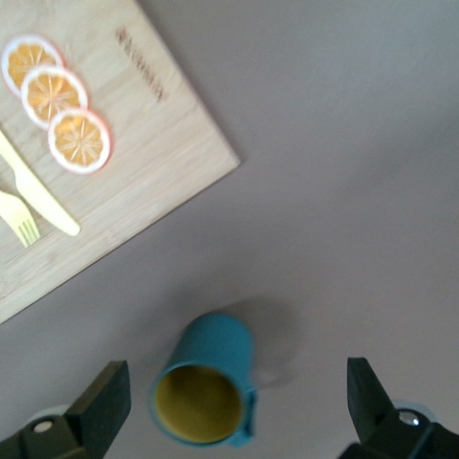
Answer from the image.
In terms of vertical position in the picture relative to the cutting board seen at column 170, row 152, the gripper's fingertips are further down.
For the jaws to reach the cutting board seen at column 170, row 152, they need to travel 71mm left, 110mm up and 183mm forward.
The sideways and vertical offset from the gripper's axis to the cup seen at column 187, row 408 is 57mm left and 122mm down.
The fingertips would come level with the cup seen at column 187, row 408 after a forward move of 161mm.
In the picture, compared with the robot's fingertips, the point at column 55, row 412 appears lower.
